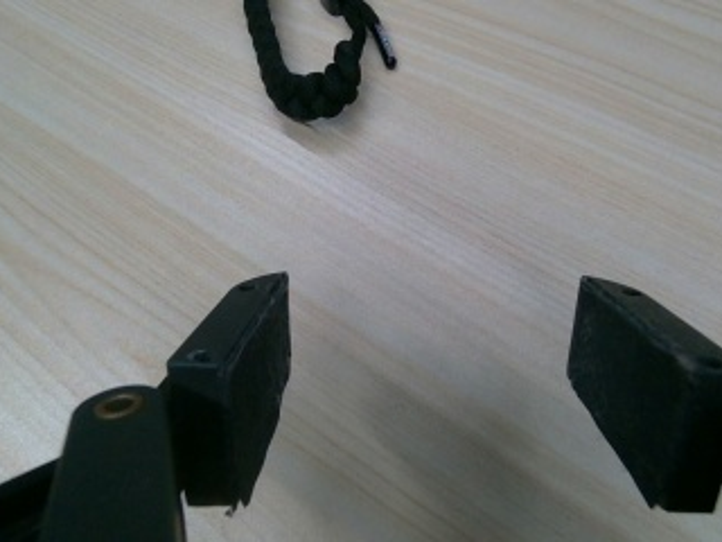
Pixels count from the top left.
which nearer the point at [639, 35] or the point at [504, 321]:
The point at [504, 321]
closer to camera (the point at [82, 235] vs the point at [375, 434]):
The point at [375, 434]
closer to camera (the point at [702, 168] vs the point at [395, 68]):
The point at [702, 168]
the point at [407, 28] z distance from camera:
17.3 centimetres
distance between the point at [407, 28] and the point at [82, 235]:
12.8 centimetres
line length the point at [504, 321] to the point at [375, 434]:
4.5 centimetres
